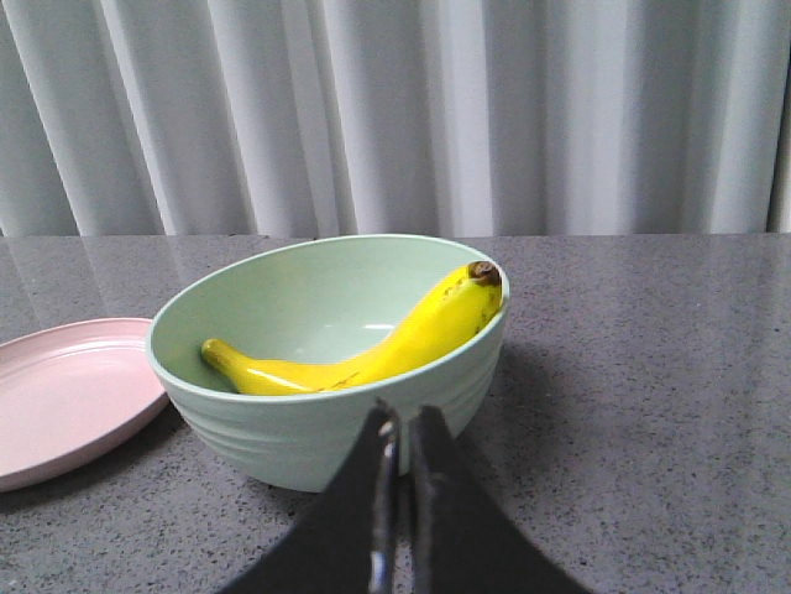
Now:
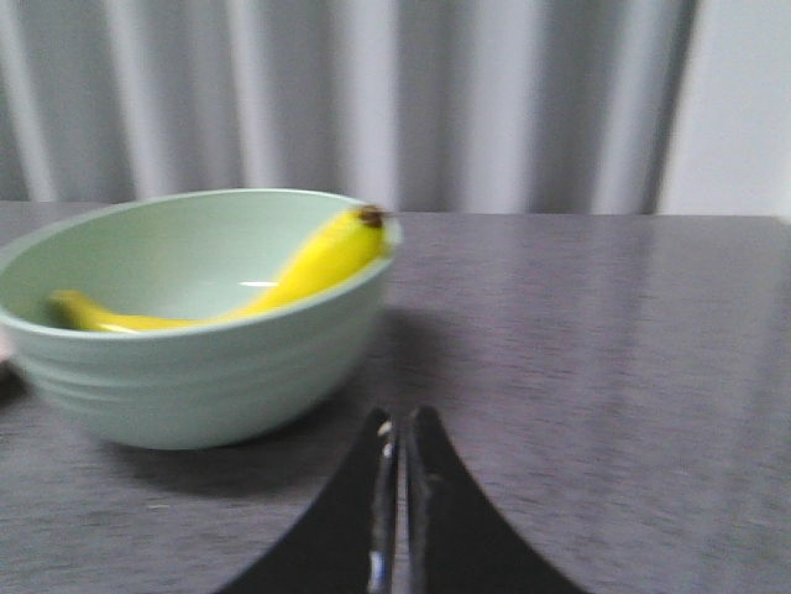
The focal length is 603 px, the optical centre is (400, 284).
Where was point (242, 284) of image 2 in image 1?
[364, 327]
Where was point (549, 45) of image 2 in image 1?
[657, 63]
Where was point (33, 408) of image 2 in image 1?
[182, 444]
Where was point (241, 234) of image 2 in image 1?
[358, 277]
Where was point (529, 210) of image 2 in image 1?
[637, 230]
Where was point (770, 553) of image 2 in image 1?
out of view
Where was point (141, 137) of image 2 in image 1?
[255, 174]
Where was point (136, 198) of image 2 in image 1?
[252, 229]
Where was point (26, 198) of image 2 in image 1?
[154, 232]
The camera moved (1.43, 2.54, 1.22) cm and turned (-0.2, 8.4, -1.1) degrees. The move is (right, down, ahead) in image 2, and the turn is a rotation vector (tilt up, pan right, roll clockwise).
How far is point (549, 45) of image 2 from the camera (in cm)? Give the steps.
Same point in image 1: (657, 63)
Lens distortion: small
Corrected for the turn = (657, 63) rotated by (0.2, -8.4, 1.1) degrees = (562, 76)
Disparity in y = 76 − 45 = 31 px
Pixels from centre = 76 − 284 = -208 px
Depth = (focal length × move down − pixels from centre × move ahead) ÷ disparity = (603 × 2.54 − (-208) × 1.22) ÷ 31 = (1531.62 − (-253.76)) ÷ 31 = 1785.38 ÷ 31 = 57.6 cm
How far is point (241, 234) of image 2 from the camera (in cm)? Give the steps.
Same point in image 1: (358, 277)
Lens distortion: small
Corrected for the turn = (358, 277) rotated by (0.2, -8.4, 1.1) degrees = (268, 273)
Disparity in y = 273 − 234 = 39 px
Pixels from centre = 273 − 284 = -11 px
Depth = (focal length × move down − pixels from centre × move ahead) ÷ disparity = (603 × 2.54 − (-11) × 1.22) ÷ 39 = (1531.62 − (-13.42)) ÷ 39 = 1545.04 ÷ 39 = 39.6 cm
